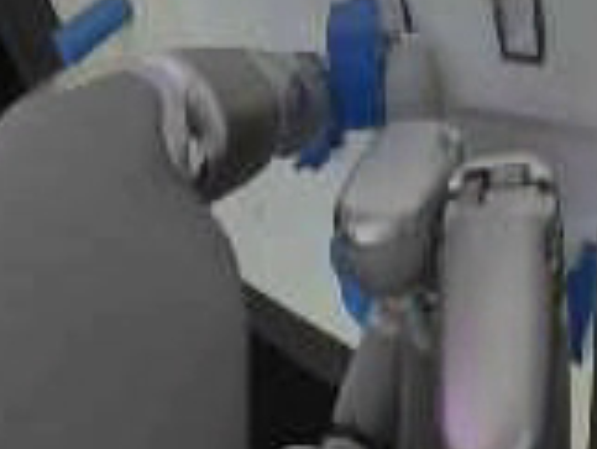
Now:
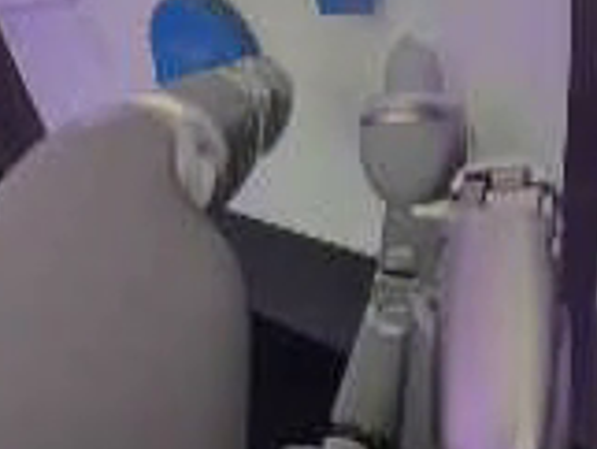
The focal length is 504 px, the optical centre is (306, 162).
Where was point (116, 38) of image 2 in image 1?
[286, 216]
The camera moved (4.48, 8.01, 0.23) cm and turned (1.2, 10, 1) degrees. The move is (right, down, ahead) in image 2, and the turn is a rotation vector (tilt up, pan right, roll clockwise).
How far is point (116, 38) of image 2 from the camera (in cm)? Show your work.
In image 1: (286, 216)
Lens distortion: too large to triangulate
Depth ≈ 25.2 cm
